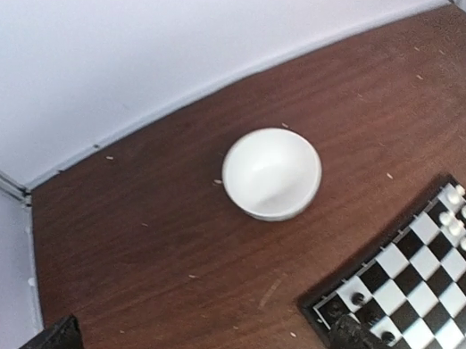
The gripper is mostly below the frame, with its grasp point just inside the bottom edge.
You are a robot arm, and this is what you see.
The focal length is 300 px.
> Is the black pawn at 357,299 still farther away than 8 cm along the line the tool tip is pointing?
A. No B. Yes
B
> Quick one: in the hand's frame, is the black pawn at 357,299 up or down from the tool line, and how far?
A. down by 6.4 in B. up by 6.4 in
A
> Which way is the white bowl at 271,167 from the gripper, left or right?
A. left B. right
B
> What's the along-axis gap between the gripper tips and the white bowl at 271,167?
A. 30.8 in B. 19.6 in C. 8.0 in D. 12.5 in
D
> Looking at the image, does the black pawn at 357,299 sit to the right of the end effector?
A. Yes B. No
A
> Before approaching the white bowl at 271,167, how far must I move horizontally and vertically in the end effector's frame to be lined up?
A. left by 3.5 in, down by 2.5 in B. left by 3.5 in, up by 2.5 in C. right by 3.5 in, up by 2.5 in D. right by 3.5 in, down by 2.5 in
D
